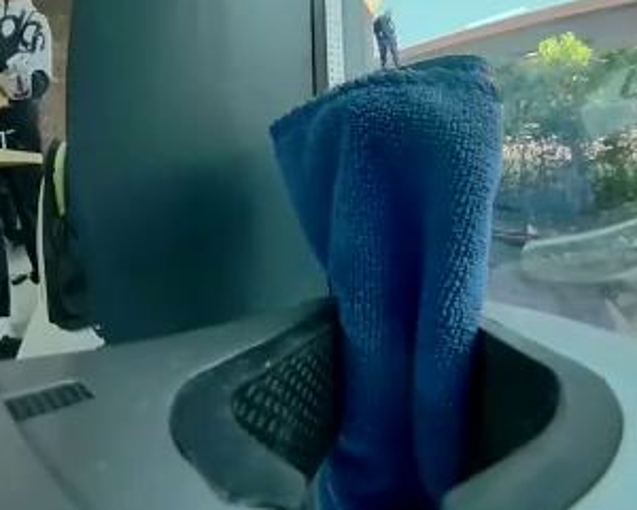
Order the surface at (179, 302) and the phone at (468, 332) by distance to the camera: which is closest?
I don't see a phone.
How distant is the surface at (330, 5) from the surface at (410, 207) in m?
~0.140 m
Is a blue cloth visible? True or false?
True
